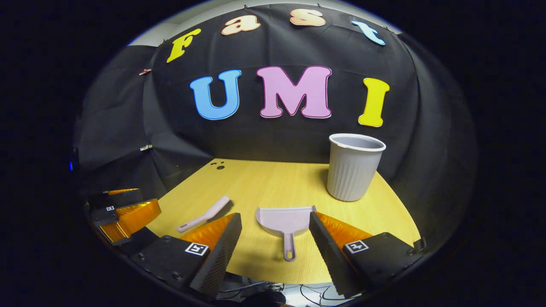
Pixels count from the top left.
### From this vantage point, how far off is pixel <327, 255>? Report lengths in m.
0.07 m.

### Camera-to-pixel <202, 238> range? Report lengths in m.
0.07 m.

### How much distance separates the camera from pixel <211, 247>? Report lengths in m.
0.06 m.

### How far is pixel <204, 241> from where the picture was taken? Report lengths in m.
0.07 m.

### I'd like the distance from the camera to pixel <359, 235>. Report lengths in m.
0.07 m.

